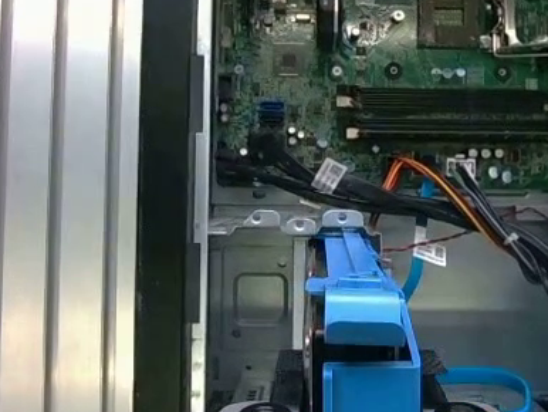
Prompt: how far is the spot at pixel x=535, y=36 from the spot at pixel x=71, y=33 in real life
Options: 330 millimetres | 525 millimetres
Response: 330 millimetres

Prompt: Need depth of the spot at pixel x=101, y=280 from the camera.
Options: 409 millimetres | 226 millimetres
Response: 409 millimetres

Prompt: Can you tell how far the spot at pixel x=452, y=10 is from the camera?
Options: 373 millimetres | 540 millimetres | 258 millimetres
Response: 373 millimetres

Prompt: Report the depth value at the spot at pixel x=535, y=36.
Options: 369 millimetres | 606 millimetres
Response: 369 millimetres

